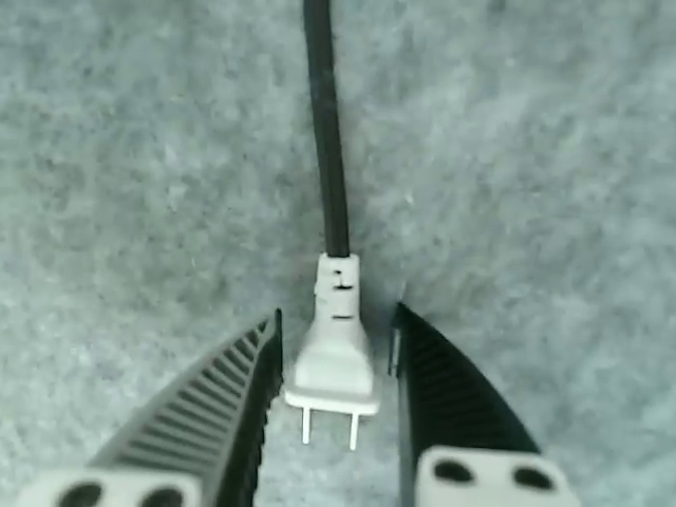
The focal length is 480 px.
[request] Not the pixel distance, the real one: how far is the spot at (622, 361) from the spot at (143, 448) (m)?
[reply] 0.125
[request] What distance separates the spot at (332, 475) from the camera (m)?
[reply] 0.160
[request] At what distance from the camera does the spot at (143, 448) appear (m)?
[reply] 0.083
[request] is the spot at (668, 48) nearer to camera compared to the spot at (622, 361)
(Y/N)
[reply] Y.
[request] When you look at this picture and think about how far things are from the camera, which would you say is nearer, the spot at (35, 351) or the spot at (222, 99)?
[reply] spot at (222, 99)
